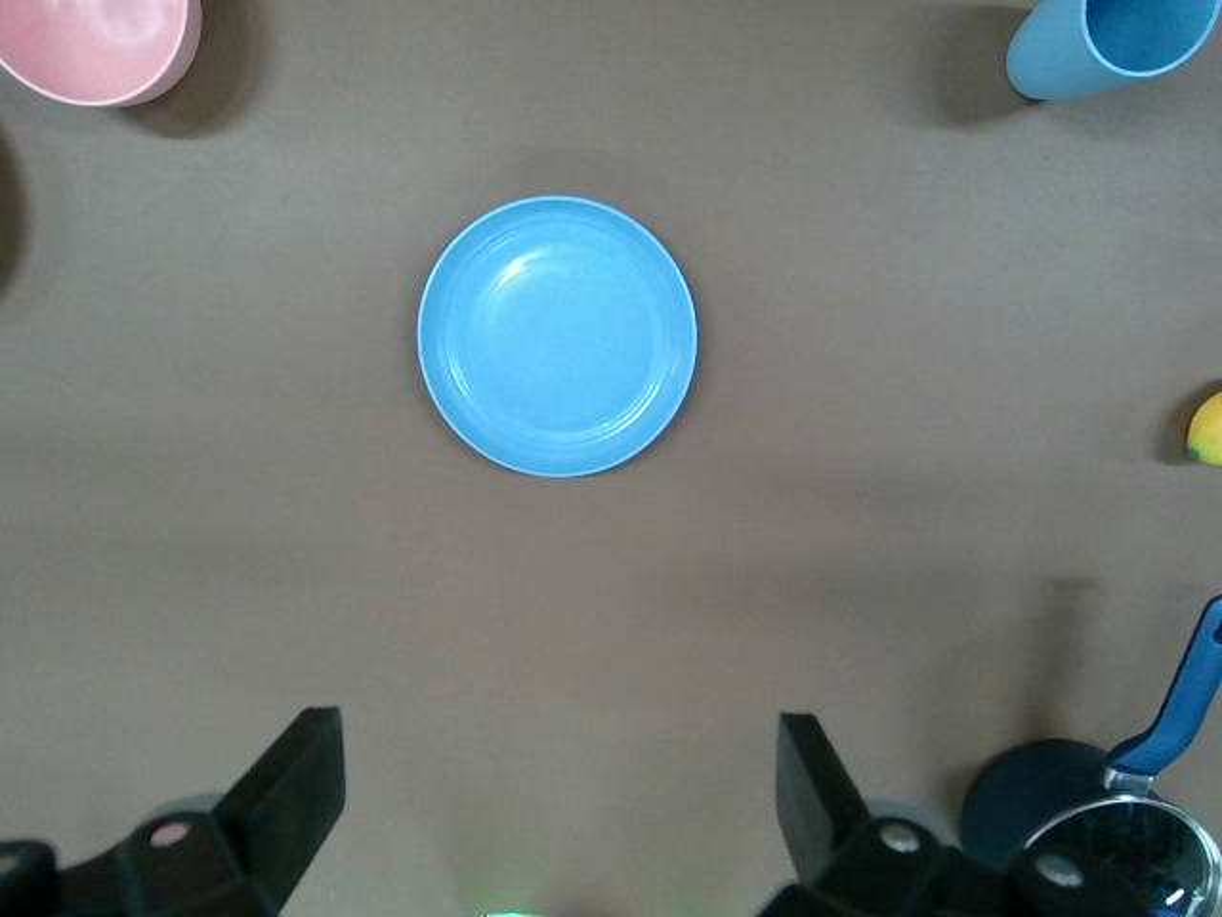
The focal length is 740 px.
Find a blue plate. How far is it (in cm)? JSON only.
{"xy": [558, 314], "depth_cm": 53.8}
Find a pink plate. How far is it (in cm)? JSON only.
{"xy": [83, 52], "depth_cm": 48.8}
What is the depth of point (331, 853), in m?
0.65
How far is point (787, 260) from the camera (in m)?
0.54
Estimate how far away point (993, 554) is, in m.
0.59
